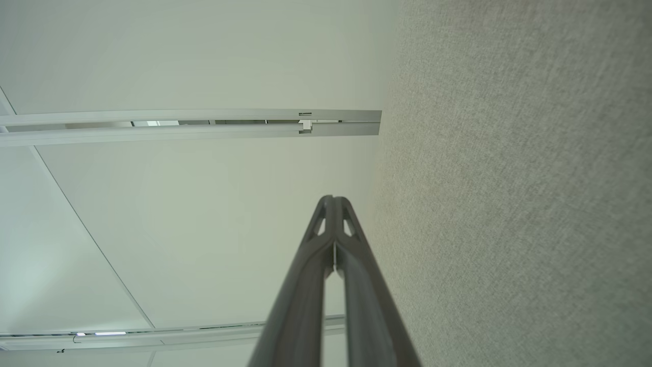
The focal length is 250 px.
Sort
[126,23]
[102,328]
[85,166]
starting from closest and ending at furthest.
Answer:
[126,23] → [85,166] → [102,328]

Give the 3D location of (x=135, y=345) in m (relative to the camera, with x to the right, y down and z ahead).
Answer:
(-0.645, 0.558, 0.823)

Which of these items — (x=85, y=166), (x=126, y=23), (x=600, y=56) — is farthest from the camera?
(x=85, y=166)

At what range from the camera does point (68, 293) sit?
2.285 ft

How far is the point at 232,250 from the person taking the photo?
0.660 metres

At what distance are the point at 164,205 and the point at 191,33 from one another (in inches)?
14.64

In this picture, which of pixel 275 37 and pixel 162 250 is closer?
pixel 275 37

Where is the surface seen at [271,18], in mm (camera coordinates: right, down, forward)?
(-99, -307, 465)

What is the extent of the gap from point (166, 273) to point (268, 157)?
45.2 cm

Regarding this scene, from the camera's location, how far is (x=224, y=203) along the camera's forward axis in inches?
23.06

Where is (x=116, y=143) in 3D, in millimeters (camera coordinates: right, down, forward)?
(-448, -82, 529)

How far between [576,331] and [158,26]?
61.6cm

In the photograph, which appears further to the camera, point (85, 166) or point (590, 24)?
point (85, 166)

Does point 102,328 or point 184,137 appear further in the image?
point 102,328

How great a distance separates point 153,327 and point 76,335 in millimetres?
283

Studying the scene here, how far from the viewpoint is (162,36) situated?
42.3 cm

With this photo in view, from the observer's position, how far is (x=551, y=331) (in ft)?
0.448

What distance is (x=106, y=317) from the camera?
0.765 metres

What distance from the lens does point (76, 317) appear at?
29.77 inches

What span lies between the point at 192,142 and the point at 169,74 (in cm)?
13.8

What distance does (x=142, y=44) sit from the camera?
0.426 m

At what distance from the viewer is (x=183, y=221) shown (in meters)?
0.603

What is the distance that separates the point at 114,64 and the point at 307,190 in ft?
1.461
